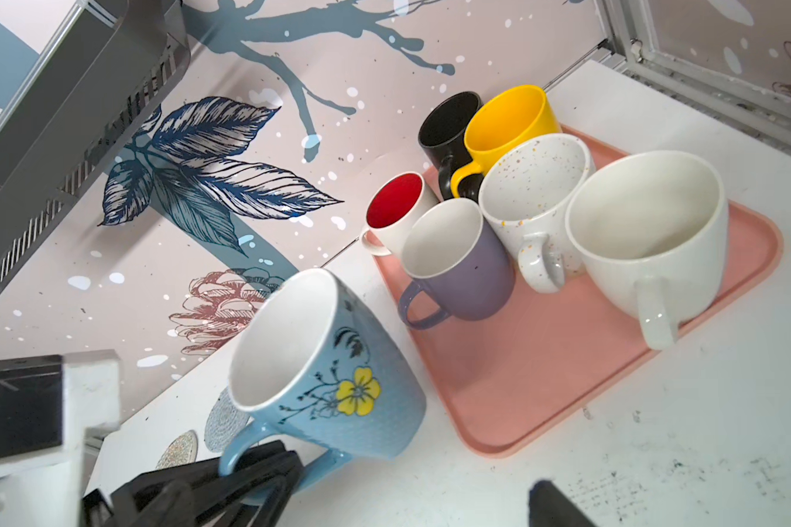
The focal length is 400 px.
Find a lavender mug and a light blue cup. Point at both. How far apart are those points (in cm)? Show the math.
Lavender mug: pixel (438, 252), depth ≈ 40.4 cm
Light blue cup: pixel (325, 386), depth ≈ 18.6 cm
Gap in the image plane ≈ 11.9 cm
Depth gap = 40.4 - 18.6 = 21.8 cm
Straight-line distance = √(gap in the image plane² + depth gap²) = √(11.9² + 21.8²) = 24.8 cm
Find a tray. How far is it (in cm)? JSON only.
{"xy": [493, 359], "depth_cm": 36.3}
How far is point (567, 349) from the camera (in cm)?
32.7
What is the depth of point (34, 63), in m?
0.473
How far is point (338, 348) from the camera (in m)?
0.188
